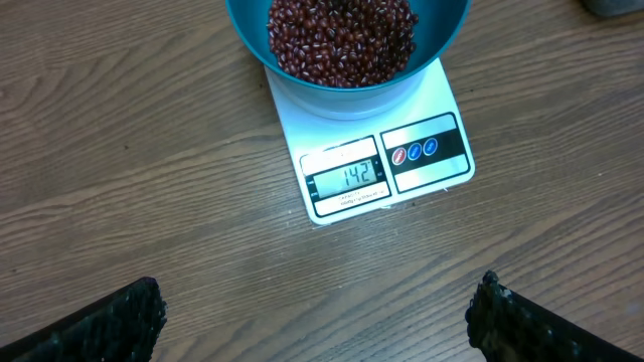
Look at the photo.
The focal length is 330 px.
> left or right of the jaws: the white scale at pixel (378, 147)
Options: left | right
right
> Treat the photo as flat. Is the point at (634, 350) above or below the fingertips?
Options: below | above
below
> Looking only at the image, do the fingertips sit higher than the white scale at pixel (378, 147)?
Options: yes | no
no
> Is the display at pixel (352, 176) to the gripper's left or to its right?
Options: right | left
right
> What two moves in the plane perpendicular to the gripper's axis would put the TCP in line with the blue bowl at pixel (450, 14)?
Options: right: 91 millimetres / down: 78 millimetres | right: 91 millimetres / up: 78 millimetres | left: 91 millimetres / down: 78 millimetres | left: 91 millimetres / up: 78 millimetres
right: 91 millimetres / up: 78 millimetres
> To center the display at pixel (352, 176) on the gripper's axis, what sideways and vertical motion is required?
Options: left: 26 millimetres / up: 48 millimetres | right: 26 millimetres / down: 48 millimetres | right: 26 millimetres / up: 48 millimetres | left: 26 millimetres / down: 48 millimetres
right: 26 millimetres / down: 48 millimetres
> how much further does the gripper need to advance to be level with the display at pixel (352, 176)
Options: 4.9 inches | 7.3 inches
7.3 inches
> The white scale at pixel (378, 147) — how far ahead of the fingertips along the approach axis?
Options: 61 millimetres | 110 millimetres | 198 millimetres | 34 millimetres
198 millimetres
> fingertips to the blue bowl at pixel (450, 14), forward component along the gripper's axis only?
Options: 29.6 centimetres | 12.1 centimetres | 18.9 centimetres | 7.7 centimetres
18.9 centimetres
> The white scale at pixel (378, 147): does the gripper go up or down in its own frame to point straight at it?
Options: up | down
down
